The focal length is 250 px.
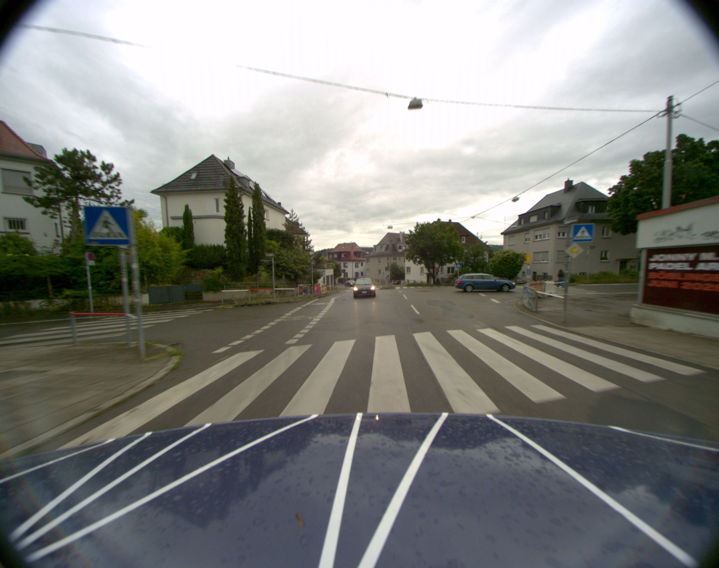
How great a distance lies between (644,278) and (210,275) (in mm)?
22157

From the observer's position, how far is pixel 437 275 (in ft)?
153

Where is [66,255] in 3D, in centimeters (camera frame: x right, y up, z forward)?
(-1795, 190, 1541)

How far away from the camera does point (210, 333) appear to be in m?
8.82

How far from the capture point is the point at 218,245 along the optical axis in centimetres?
1940

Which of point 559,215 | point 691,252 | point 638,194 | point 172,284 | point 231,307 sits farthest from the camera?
point 559,215

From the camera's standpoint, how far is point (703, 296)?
21.6ft

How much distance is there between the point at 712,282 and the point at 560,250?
30786 millimetres

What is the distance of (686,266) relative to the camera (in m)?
6.93

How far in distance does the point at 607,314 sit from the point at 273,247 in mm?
20810

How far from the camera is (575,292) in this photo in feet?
59.8

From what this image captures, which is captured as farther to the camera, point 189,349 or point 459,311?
point 459,311

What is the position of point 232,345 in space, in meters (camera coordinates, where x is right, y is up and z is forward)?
(-3.64, -1.65, 7.13)

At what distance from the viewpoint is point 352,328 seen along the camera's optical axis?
8.68 meters

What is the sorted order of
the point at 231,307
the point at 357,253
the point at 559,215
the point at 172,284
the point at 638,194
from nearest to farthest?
the point at 231,307 < the point at 172,284 < the point at 638,194 < the point at 559,215 < the point at 357,253

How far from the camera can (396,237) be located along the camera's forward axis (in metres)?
67.4

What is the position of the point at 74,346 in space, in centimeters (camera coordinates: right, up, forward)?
(-804, -168, 707)

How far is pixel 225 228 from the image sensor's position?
56.6 feet

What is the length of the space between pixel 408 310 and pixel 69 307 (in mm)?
17716

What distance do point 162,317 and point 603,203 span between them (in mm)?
46626

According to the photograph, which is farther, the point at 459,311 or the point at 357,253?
the point at 357,253

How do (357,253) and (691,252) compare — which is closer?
(691,252)

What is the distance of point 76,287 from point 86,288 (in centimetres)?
56
